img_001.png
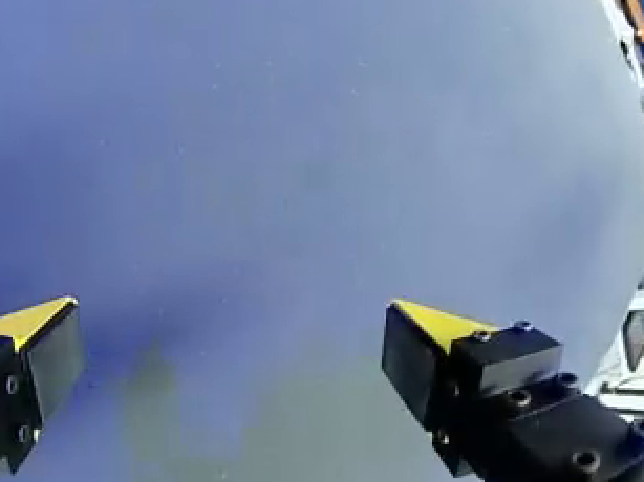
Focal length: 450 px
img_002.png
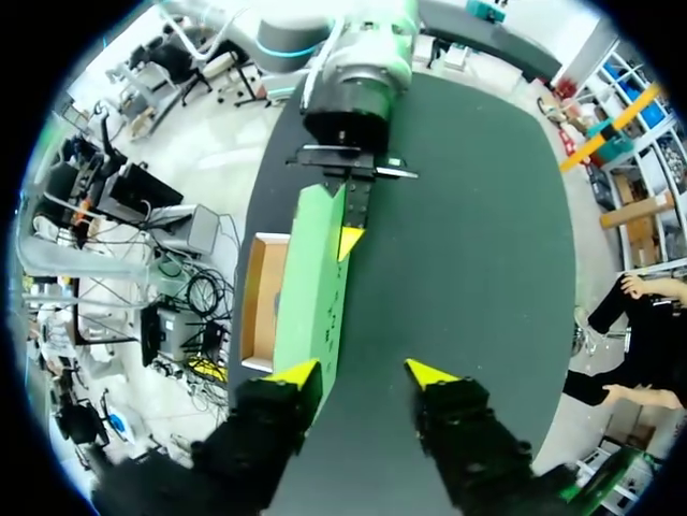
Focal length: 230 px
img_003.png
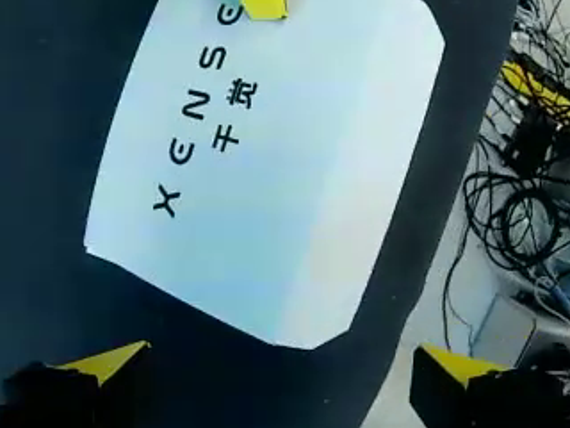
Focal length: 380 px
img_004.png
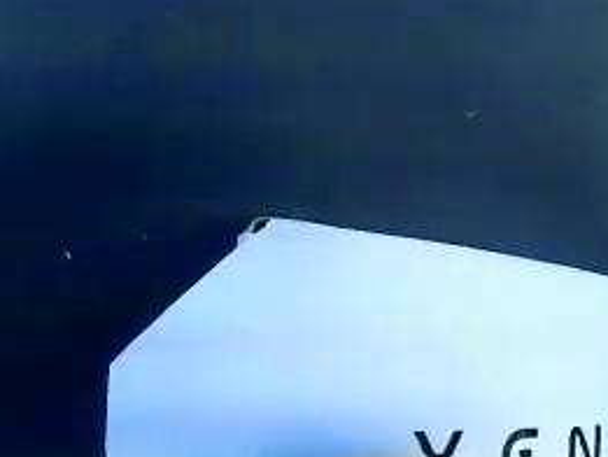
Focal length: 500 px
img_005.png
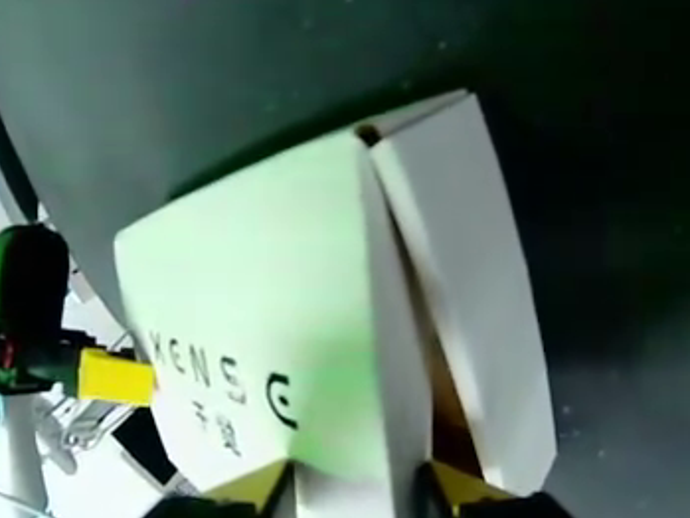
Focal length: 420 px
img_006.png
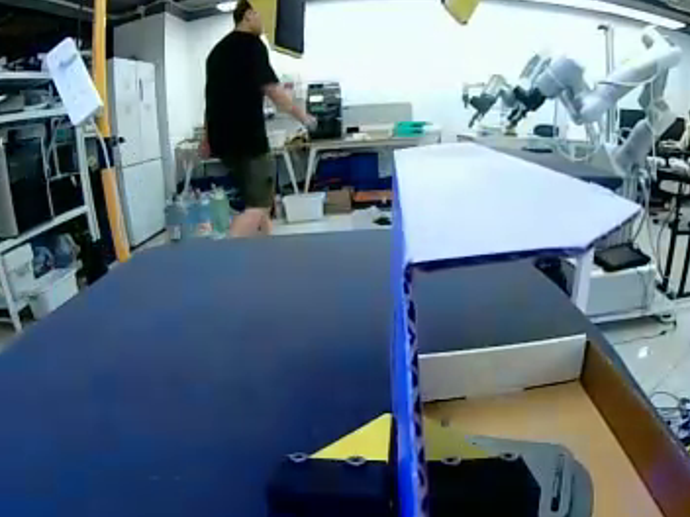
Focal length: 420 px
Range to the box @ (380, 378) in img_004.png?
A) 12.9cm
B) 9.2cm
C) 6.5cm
A
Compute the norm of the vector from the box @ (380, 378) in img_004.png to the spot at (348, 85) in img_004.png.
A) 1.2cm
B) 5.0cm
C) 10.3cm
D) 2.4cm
C
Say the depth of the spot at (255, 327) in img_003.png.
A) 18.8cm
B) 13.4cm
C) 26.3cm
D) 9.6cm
A
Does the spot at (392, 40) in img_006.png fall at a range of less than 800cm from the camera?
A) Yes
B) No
A
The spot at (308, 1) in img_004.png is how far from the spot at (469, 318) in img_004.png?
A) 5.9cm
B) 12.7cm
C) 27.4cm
B
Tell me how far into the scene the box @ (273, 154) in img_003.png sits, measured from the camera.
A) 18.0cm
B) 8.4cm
A
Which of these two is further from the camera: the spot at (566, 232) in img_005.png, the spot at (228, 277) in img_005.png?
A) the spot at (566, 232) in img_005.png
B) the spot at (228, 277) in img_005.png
B
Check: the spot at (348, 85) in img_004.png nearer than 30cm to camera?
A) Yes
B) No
A
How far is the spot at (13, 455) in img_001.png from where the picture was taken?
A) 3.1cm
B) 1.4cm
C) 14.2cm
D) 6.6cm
D
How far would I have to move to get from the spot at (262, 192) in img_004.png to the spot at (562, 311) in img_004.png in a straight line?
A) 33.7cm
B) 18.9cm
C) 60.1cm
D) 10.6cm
D
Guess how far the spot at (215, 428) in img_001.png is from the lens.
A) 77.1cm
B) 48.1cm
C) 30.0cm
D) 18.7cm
D
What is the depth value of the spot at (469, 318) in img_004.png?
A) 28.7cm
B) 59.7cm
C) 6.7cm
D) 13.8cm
D
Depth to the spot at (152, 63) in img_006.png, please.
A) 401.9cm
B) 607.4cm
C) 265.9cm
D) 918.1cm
A
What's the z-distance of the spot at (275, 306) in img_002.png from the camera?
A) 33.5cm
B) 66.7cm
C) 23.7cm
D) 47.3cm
A
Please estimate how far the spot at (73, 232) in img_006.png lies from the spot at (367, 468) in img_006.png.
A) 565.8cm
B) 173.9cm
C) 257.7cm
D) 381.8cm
D
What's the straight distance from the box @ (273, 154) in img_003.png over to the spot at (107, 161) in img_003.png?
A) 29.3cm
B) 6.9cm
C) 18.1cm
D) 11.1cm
D
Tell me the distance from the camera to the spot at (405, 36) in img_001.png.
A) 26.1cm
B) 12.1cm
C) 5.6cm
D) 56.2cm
A
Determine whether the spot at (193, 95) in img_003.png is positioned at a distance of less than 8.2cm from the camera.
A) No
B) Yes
A
